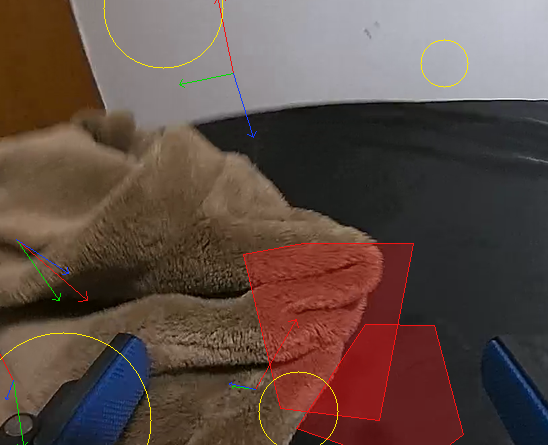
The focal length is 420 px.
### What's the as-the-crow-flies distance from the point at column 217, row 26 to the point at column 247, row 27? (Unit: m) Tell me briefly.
About 0.114 m, straight-line.

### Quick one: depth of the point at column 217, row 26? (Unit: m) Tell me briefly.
About 1.410 m from the camera.

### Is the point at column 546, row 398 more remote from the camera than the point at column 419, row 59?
No

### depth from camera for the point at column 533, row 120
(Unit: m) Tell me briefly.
0.299 m or so.

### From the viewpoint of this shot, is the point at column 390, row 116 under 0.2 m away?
No

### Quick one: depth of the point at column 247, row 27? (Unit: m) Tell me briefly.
1.391 m, roughly.

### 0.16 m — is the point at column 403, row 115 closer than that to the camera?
No

